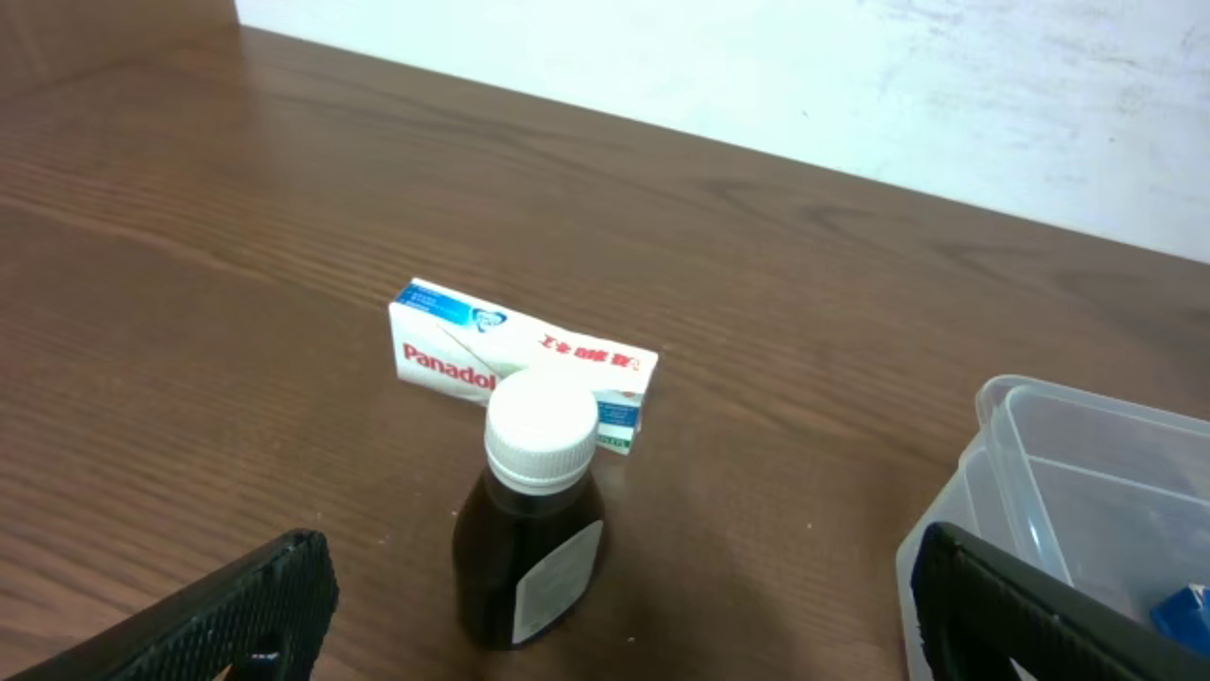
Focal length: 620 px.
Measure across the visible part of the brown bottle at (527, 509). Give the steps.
Physical size ≈ 4.4 cm
Edges: (462, 509), (602, 509)
Apparent size = 602 − 462 = 140 px
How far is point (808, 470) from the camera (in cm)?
30.7
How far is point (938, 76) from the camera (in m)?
0.51
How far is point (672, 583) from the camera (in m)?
0.25
